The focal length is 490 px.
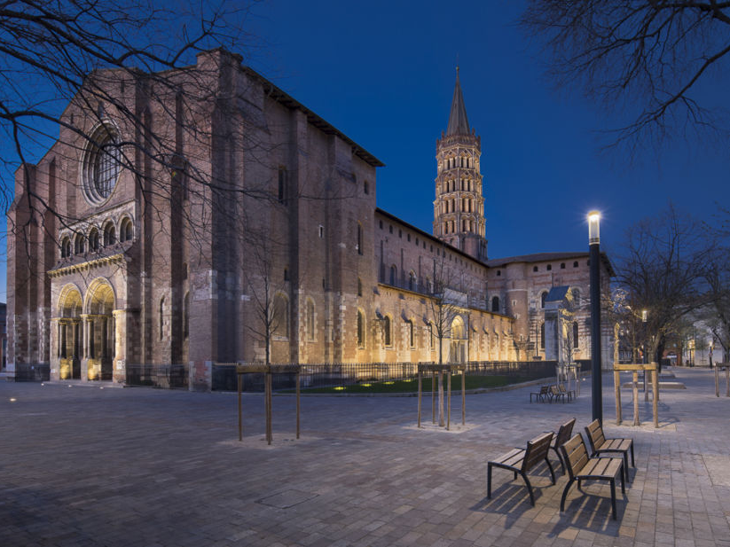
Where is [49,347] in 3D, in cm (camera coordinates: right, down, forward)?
(-2377, 562, 3781)

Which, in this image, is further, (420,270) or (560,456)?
(420,270)

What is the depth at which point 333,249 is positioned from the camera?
33.6 m

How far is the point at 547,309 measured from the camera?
3272cm

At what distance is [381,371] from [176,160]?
27.4m

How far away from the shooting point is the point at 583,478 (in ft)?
18.2

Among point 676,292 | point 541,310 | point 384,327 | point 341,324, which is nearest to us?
point 676,292

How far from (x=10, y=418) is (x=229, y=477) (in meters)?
10.9

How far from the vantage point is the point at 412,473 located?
732cm

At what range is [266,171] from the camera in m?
29.2

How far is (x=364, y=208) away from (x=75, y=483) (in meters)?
31.8

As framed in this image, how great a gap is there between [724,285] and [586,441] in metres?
28.8

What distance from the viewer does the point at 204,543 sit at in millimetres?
4882

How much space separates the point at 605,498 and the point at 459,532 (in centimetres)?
238

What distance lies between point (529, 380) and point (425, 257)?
24.0 metres

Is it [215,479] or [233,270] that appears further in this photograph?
[233,270]

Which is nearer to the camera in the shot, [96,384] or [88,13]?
[88,13]

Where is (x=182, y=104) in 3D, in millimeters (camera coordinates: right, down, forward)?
(-2266, -2109, 6179)

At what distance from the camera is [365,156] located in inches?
1498

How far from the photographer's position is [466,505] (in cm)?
586

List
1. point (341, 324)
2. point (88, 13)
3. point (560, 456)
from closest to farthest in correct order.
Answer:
point (88, 13) < point (560, 456) < point (341, 324)

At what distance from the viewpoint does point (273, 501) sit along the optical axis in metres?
6.12

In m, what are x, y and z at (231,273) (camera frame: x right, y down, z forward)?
(-7.09, 0.00, 26.49)
